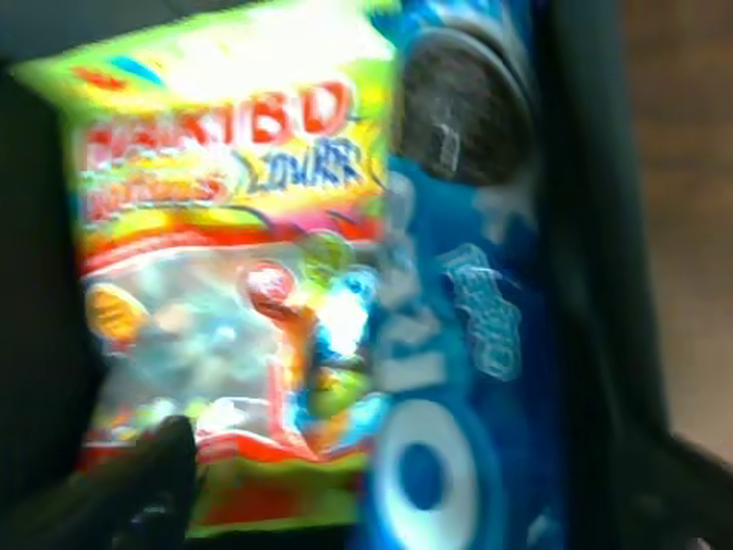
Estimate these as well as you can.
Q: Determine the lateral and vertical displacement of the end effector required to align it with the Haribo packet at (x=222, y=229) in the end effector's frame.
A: left: 60 millimetres, then up: 15 millimetres
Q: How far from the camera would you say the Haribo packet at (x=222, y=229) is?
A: roughly 165 millimetres
